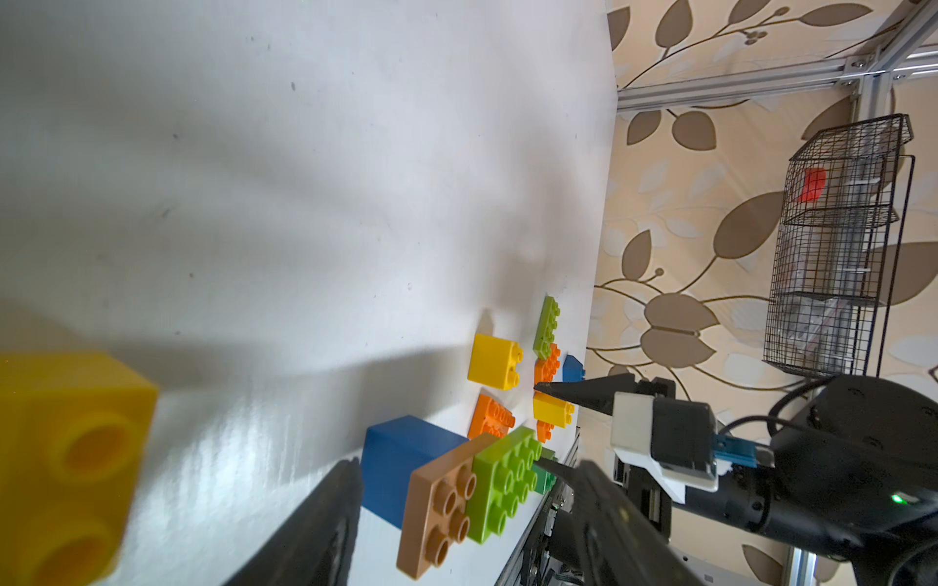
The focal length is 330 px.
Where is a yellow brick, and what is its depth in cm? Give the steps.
Location: (496, 355)
Edges: (491, 386), (502, 339)
Span in the image = √((502 - 491)² + (386 - 339)²) = 48 px
True span ≈ 3.1 cm
Depth = focal length · true span / span in the image = 330 · 3.1 / 48 = 21.3 cm
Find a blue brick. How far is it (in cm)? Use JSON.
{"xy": [405, 442], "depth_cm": 14.3}
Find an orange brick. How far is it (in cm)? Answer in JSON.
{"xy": [493, 420], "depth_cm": 25.7}
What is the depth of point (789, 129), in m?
0.626
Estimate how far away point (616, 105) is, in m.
0.682
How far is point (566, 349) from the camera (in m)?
0.523
